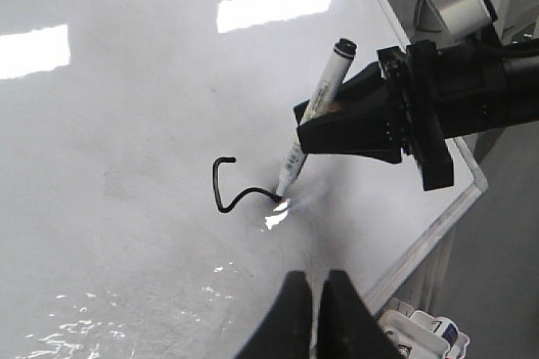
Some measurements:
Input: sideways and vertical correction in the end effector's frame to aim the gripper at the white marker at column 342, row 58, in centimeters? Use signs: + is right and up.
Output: (1.9, 2.1)
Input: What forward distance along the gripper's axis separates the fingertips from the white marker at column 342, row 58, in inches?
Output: 9.1
